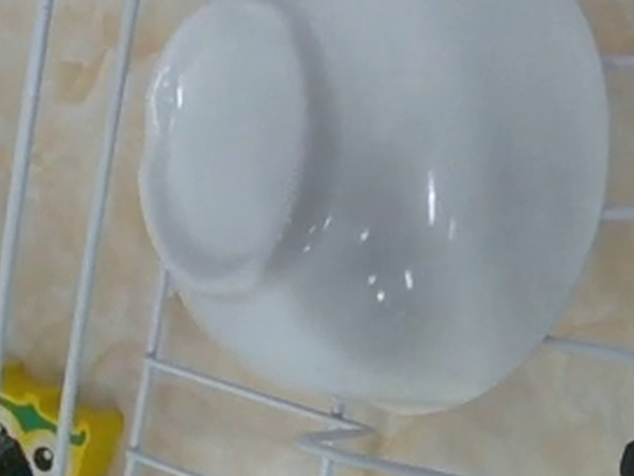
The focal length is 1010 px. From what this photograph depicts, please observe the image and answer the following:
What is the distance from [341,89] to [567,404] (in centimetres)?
12.9

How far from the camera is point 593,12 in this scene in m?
0.267

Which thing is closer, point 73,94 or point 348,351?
point 348,351

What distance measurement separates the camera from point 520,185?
0.184 metres

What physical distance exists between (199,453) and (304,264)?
0.475 feet

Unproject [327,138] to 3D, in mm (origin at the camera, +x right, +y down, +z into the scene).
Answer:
(2, -17, 182)

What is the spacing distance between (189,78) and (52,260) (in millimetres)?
150

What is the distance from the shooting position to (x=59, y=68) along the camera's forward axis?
1.088ft

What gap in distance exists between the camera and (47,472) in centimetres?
31.6

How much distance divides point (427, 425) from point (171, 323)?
88 millimetres

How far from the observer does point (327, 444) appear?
295 mm

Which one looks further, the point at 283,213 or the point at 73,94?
the point at 73,94

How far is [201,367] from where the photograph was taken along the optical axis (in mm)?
313

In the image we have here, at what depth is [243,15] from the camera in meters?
0.195

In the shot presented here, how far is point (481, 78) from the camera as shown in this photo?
7.17 inches

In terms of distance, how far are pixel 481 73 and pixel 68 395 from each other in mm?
154

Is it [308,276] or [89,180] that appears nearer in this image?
[308,276]

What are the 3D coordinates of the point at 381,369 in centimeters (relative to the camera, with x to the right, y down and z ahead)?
(1.3, 2.7, 20.0)

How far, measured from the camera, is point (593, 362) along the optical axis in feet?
0.876

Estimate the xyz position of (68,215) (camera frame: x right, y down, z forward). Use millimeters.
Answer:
(-81, -7, 332)

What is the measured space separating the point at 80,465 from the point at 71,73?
12.5 centimetres
